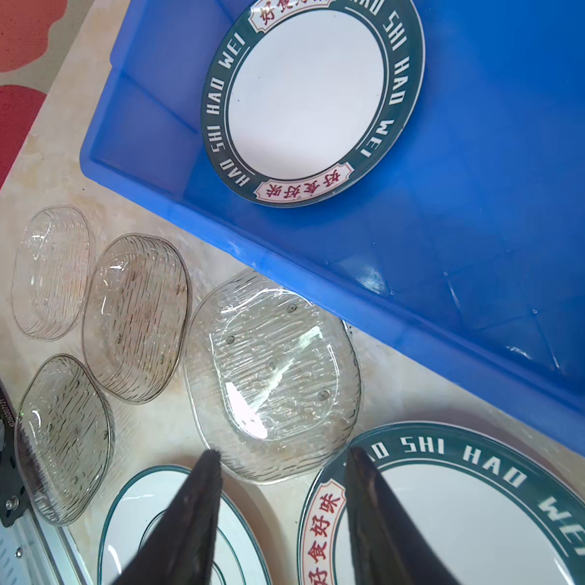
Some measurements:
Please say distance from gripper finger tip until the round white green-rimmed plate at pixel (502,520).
About 17.7 cm.
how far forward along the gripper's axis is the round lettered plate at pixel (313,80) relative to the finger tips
About 23.7 cm.
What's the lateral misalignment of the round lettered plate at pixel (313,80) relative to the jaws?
Right by 2.9 cm.
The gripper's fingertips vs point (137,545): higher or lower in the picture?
Higher.
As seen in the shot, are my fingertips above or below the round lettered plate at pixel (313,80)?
Below.
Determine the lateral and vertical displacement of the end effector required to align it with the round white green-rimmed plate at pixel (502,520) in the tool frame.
Right by 12.8 cm and down by 11.3 cm.
